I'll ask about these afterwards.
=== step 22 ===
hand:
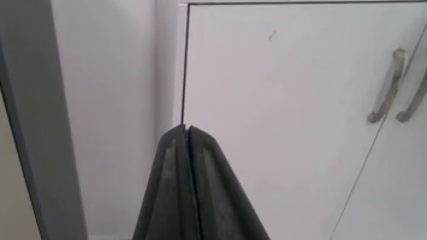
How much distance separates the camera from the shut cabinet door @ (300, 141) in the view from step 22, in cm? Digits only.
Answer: 48.2
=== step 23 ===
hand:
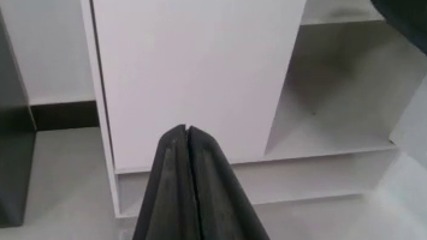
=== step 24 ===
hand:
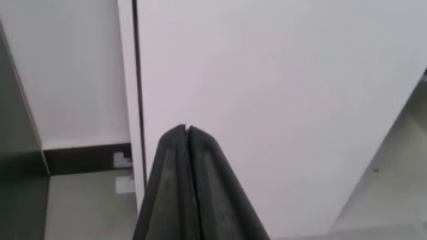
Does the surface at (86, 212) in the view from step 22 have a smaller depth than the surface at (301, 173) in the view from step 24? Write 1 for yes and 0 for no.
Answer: 0
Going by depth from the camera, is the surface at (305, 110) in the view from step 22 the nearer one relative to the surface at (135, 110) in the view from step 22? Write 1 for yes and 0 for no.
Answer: 1
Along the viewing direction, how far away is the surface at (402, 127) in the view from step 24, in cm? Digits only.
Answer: 63.8
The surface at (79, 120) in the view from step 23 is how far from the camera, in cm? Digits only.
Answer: 77.7
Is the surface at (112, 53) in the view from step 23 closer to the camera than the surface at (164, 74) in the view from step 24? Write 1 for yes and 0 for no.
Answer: 0
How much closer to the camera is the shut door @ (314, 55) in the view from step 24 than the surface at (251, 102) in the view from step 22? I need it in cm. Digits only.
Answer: 13.6
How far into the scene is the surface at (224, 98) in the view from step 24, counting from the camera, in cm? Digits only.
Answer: 31.8
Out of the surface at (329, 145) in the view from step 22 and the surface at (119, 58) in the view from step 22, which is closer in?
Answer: surface at (329, 145) in the view from step 22
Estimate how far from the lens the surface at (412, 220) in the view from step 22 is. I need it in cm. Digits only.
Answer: 59.1
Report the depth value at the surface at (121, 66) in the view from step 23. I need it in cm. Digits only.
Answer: 44.4
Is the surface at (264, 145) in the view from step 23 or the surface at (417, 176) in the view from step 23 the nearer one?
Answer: surface at (264, 145) in the view from step 23
